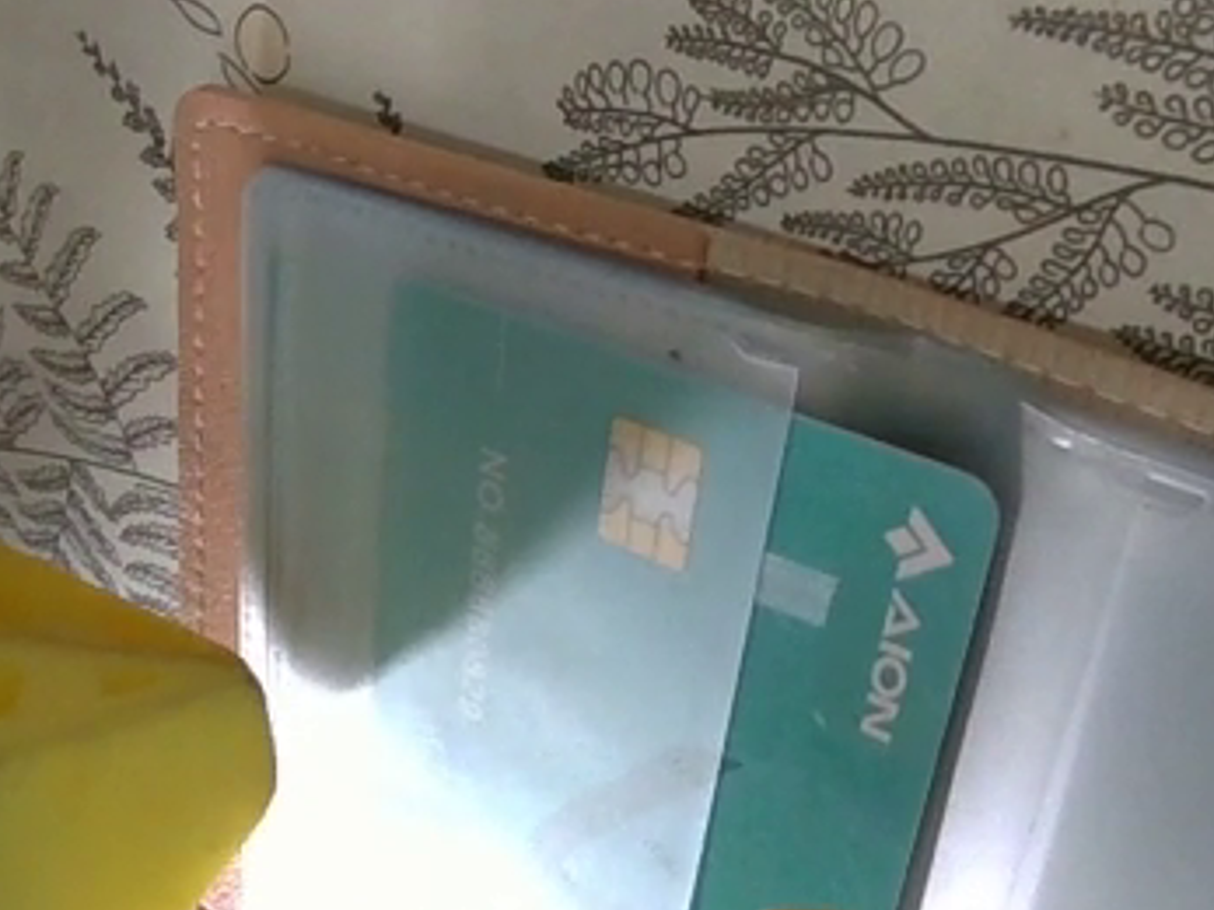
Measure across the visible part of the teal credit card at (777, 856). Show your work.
True size ≈ 1.8 cm
Edges: (703, 838), (903, 888)
Apparent size = √((903 - 703)² + (888 - 838)²) = 206 px
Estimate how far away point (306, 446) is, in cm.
14.1
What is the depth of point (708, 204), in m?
0.109
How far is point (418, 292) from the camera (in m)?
0.125
